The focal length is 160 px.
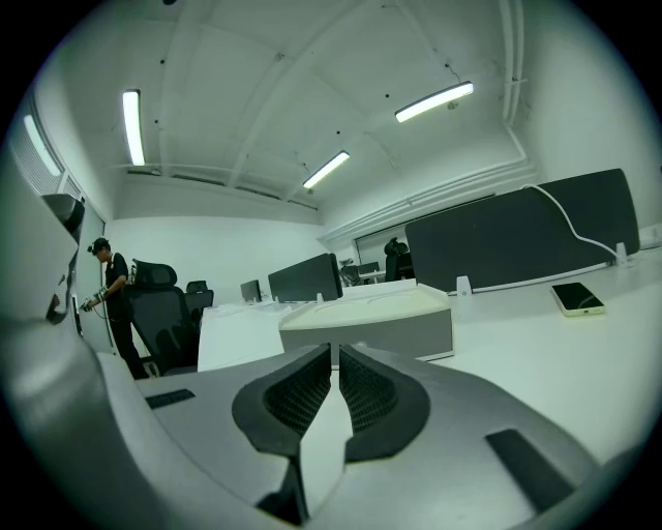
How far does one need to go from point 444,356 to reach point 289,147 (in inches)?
142.31

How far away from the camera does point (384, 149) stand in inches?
102.96

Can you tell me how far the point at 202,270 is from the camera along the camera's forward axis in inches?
97.76

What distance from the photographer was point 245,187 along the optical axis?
334.0cm

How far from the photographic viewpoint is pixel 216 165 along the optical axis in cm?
249.0

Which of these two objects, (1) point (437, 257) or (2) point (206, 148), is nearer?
(1) point (437, 257)

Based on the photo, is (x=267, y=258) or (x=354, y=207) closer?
(x=267, y=258)

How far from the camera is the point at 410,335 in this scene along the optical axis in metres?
0.181

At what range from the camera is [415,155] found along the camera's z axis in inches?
107.21

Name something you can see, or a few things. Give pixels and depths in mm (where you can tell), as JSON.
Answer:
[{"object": "box", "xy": [366, 320], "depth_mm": 196}, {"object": "person", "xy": [111, 280]}]

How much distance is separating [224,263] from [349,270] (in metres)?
2.690

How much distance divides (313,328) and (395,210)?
3.445 metres

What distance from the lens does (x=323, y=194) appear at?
14.356 ft

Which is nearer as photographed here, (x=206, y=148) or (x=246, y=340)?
(x=246, y=340)

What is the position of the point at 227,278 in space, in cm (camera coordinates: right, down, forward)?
(-214.3, 24.6, 278.5)

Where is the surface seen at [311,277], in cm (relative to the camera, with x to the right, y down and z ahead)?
(-12.2, 6.3, 87.2)

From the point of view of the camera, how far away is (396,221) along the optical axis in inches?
137.49

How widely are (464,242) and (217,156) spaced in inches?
154.28
